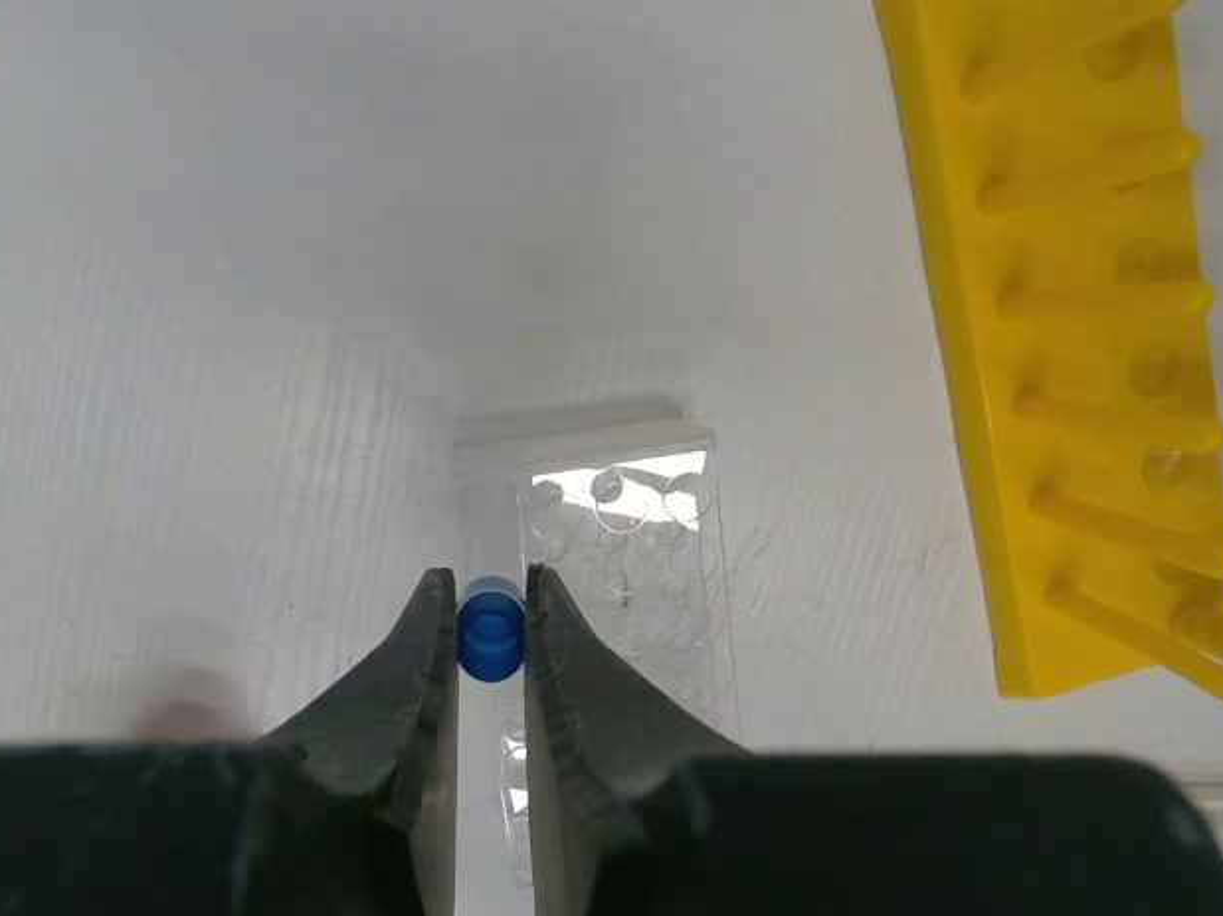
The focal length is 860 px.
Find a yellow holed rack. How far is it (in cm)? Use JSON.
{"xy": [1051, 143], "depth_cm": 24.5}
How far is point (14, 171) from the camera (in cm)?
25.0
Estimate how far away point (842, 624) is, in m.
0.29
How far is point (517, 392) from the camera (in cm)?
26.9
